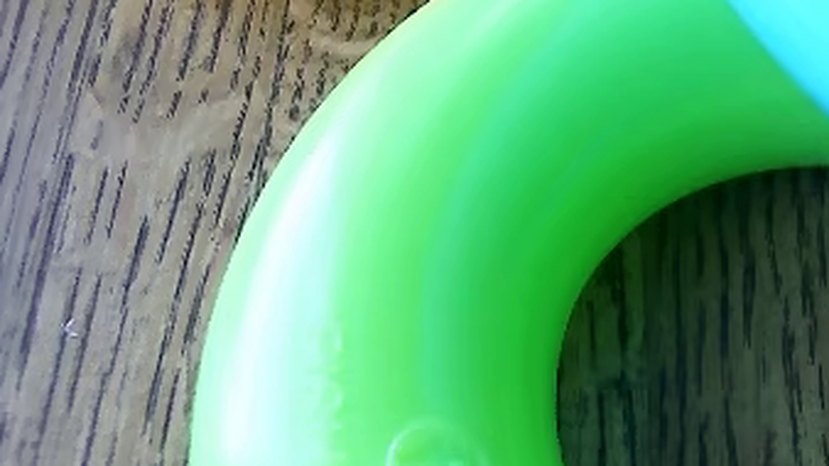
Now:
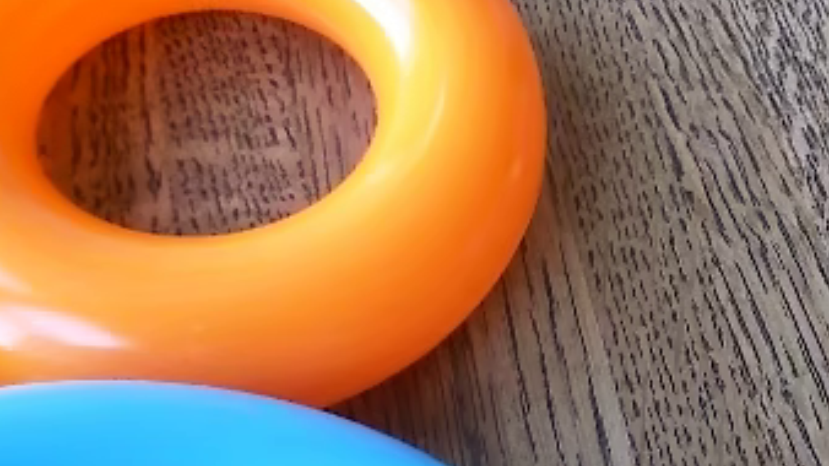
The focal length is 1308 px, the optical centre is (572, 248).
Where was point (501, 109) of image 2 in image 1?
out of view
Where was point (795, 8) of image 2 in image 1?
out of view
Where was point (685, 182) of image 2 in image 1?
out of view
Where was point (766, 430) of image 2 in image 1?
out of view
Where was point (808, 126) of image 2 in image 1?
out of view
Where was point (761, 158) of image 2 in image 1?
out of view
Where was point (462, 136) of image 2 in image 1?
out of view
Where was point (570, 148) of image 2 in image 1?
out of view
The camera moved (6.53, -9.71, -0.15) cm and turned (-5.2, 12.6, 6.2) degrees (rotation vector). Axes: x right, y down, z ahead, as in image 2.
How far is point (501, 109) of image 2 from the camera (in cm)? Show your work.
Match in image 1: out of view, so can't triangulate
Depth ~ 17.0 cm
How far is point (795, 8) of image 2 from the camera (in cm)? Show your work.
Match in image 1: out of view, so can't triangulate
Depth ~ 22.1 cm
